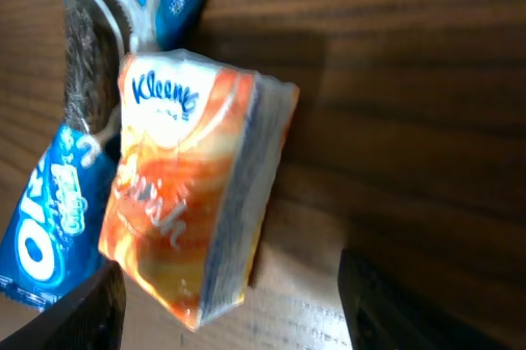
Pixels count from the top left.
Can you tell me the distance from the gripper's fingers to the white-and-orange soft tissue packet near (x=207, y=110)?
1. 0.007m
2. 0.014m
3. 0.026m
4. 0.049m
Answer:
4
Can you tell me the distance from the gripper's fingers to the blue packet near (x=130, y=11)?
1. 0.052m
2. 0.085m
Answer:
2
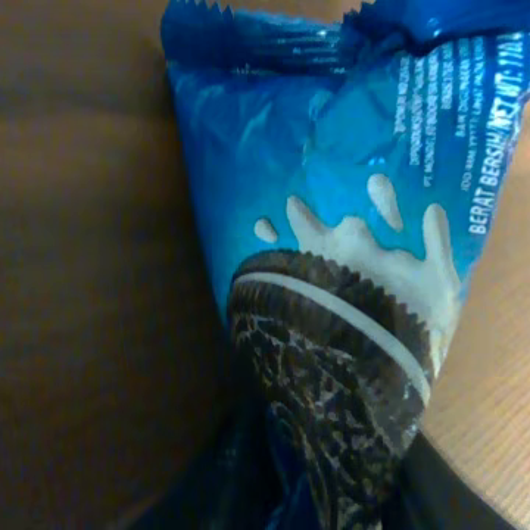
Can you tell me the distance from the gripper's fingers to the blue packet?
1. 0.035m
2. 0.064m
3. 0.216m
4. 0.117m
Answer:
2
